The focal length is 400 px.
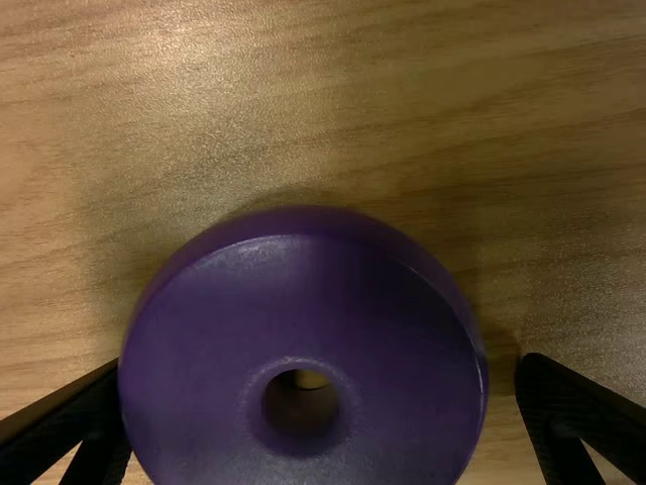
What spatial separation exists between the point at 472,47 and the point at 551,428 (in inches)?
2.88

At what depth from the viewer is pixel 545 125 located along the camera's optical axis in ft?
0.268

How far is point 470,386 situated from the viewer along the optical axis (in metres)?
0.076

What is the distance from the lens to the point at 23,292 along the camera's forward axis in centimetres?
9.1

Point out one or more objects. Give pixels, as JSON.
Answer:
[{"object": "purple ring", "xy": [221, 395]}]

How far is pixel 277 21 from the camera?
7.7cm

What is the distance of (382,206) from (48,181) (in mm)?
73

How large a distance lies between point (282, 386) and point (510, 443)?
0.201 feet

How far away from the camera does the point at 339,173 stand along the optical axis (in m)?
0.084

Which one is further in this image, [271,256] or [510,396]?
[510,396]

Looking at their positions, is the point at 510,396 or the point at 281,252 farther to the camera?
the point at 510,396

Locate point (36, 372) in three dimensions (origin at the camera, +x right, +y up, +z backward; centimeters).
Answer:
(-7.1, -3.3, -9.6)

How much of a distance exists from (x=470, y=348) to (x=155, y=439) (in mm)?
64

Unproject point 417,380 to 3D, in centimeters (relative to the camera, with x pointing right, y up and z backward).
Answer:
(1.7, -2.7, -7.5)

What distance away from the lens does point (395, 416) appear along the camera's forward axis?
0.077 meters

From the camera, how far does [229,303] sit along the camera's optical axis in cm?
7.2

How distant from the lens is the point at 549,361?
0.077 m
